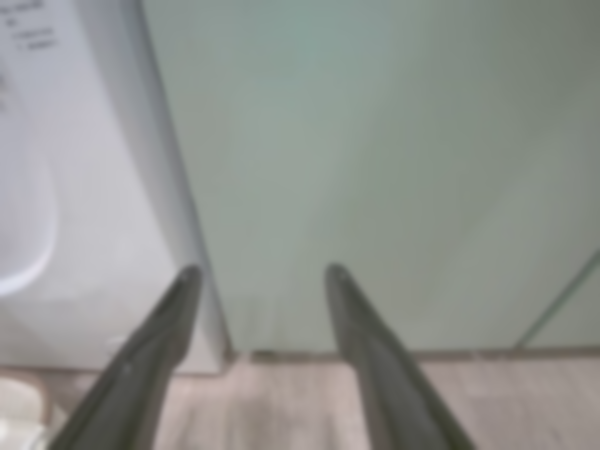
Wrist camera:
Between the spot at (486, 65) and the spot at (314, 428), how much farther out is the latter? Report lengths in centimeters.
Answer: 23.0 cm
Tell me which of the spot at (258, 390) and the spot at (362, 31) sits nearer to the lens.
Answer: the spot at (362, 31)
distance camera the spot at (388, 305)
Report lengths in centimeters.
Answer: 40.8 cm
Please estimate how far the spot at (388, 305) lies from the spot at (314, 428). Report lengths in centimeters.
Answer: 24.4 cm
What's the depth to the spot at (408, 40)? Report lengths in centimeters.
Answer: 22.2 cm
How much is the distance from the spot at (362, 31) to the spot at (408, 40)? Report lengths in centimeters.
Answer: 3.2 cm
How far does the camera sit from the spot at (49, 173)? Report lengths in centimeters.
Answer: 24.2 cm
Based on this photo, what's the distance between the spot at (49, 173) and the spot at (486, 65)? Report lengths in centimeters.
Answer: 35.3 cm
